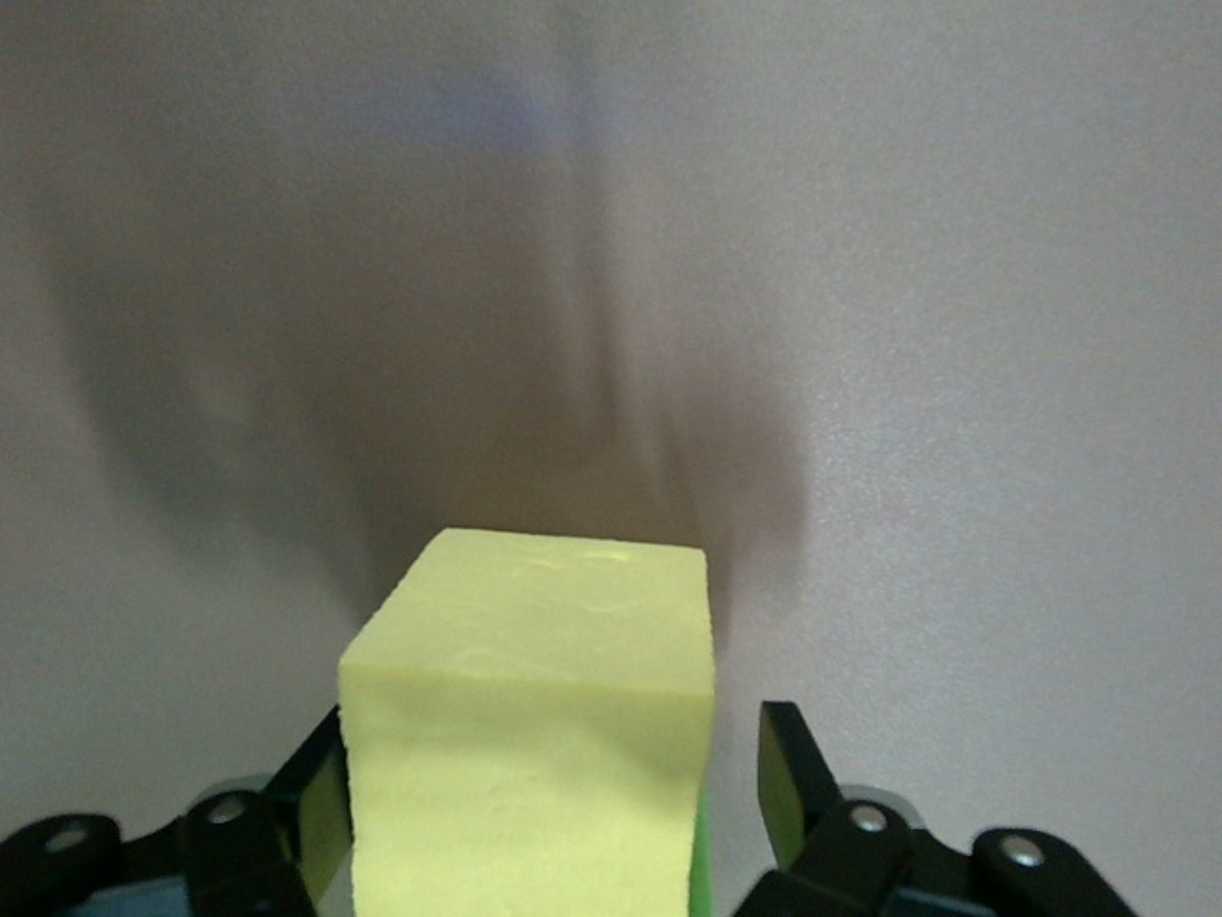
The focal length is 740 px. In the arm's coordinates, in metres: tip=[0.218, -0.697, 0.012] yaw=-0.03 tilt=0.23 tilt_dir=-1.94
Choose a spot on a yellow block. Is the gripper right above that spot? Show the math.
Yellow block: at (527, 736)
Where the gripper would land: (570, 746)
Gap right in the picture: about -0.001 m
Gap up in the picture: about 0.031 m
Picture right, in the arm's axes = (cos(yaw), sin(yaw)) = (cos(-0.03), sin(-0.03)) = (1.000, -0.030)
Picture up, in the arm's axes = (-sin(yaw), cos(yaw)) = (0.030, 1.000)
Move = gap right * picture right + gap up * picture up = -0.001 * (1.000, -0.030) + 0.031 * (0.030, 1.000) = (0.000, 0.031) m
Goal = tip + move = (0.218, -0.697) + (0.000, 0.031) = (0.218, -0.666) m
Length of the move = sqrt(0.000^2 + 0.031^2) = 0.031 m
Lined up (within 0.02 m)? 0.031 >= 0.02, so no
